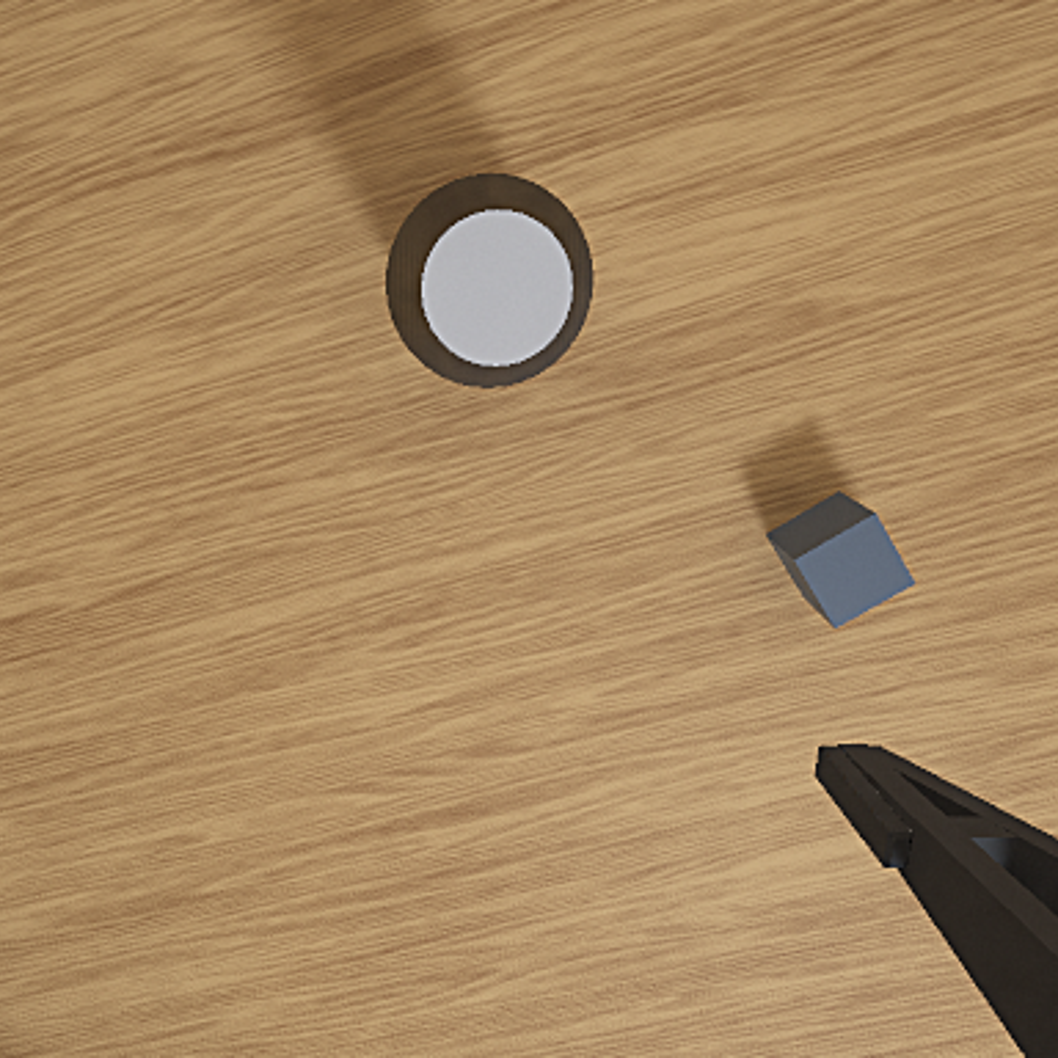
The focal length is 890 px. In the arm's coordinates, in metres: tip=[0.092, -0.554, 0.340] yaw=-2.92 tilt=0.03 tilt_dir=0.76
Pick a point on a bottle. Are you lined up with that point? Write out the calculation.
Bottle: pixel (489, 279)
Going straight down, the gripper lands at: (426, 409)
Error right in the picture ≈ 0.018 m
Error up in the picture ≈ 0.052 m
Picture right, in the arm's axes = (cos(yaw), sin(yaw)) = (cos(-2.92), sin(-2.92)) = (-0.976, -0.220)
Picture up, in the arm's axes = (-sin(yaw), cos(yaw)) = (0.220, -0.976)
Move = error right × picture right + error up × picture up = 0.018 × (-0.976, -0.220) + 0.052 × (0.220, -0.976) = (-0.006, -0.055) m
Goal = tip + move = (0.092, -0.554) + (-0.006, -0.055) = (0.086, -0.609) m
Length of the move = √((-0.006)² + (-0.055)²) = 0.055 m
Lined up (within 0.02 m)? 0.055 ≥ 0.02, so no
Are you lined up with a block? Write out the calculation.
Block: pixel (841, 557)
Going straight down, the gripper lands at: (426, 409)
Error right in the picture ≈ 0.154 m
Error up in the picture ≈ -0.047 m
Picture right, in the arm's axes = (cos(yaw), sin(yaw)) = (cos(-2.92), sin(-2.92)) = (-0.976, -0.220)
Picture up, in the arm's axes = (-sin(yaw), cos(yaw)) = (0.220, -0.976)
Move = error right × picture right + error up × picture up = 0.154 × (-0.976, -0.220) + (-0.047) × (0.220, -0.976) = (-0.161, 0.012) m
Goal = tip + move = (0.092, -0.554) + (-0.161, 0.012) = (-0.069, -0.542) m
Length of the move = √((-0.161)² + 0.012²) = 0.161 m
Lined up (within 0.02 m)? 0.161 ≥ 0.02, so no
